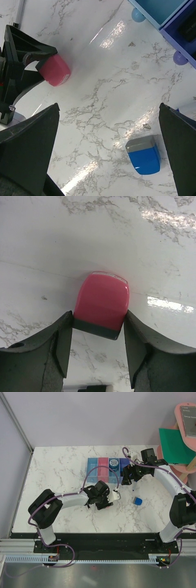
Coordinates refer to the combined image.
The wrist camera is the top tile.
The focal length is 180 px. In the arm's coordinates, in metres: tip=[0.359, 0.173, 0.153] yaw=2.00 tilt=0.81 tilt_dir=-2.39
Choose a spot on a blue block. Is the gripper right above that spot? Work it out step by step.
Blue block: at (144, 155)
Where the gripper would land: (137, 87)
Gap right in the picture ≈ 0.015 m
Gap up in the picture ≈ -0.098 m
Picture right, in the arm's axes = (cos(yaw), sin(yaw)) = (cos(2.00), sin(2.00)) = (-0.416, 0.909)
Picture up, in the arm's axes = (-sin(yaw), cos(yaw)) = (-0.909, -0.416)
Move = gap right × picture right + gap up × picture up = 0.015 × (-0.416, 0.909) + (-0.098) × (-0.909, -0.416) = (0.083, 0.054) m
Goal = tip + move = (0.359, 0.173) + (0.083, 0.054) = (0.442, 0.227) m
Length of the move = √(0.083² + 0.054²) = 0.099 m
Lined up (within 0.02 m)? 0.099 ≥ 0.02, so no
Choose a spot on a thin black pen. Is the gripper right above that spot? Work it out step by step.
Thin black pen: at (19, 3)
Where the gripper would land: (137, 87)
Gap right in the picture ≈ -0.211 m
Gap up in the picture ≈ 0.144 m
Picture right, in the arm's axes = (cos(yaw), sin(yaw)) = (cos(2.00), sin(2.00)) = (-0.416, 0.909)
Picture up, in the arm's axes = (-sin(yaw), cos(yaw)) = (-0.909, -0.416)
Move = gap right × picture right + gap up × picture up = -0.211 × (-0.416, 0.909) + 0.144 × (-0.909, -0.416) = (-0.043, -0.252) m
Goal = tip + move = (0.359, 0.173) + (-0.043, -0.252) = (0.316, -0.079) m
Length of the move = √((-0.043)² + (-0.252)²) = 0.256 m
Lined up (within 0.02 m)? 0.256 ≥ 0.02, so no
